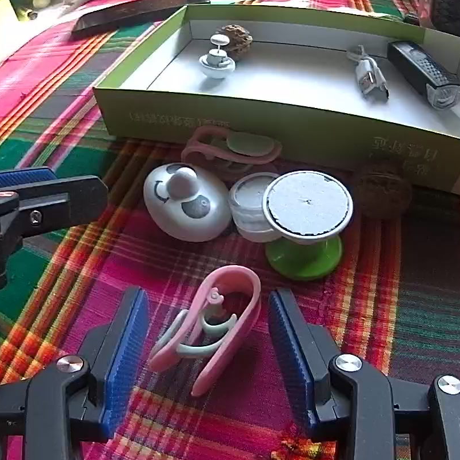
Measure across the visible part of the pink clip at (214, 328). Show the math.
Actual span ≈ 2.2 cm
Edges: (187, 310), (239, 346)
Apparent span = sqrt((239 - 187)^2 + (346 - 310)^2) = 63 px
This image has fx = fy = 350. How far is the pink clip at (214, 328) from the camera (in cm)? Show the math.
Depth = focal length * actual span / apparent span = 350 * 2.2 / 63 = 12.2 cm
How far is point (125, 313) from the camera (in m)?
0.100
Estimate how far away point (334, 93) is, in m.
0.214
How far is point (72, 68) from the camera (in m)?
0.300
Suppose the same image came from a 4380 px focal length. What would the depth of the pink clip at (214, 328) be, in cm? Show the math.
Depth = focal length * actual span / apparent span = 4380 * 2.2 / 63 = 153.0 cm
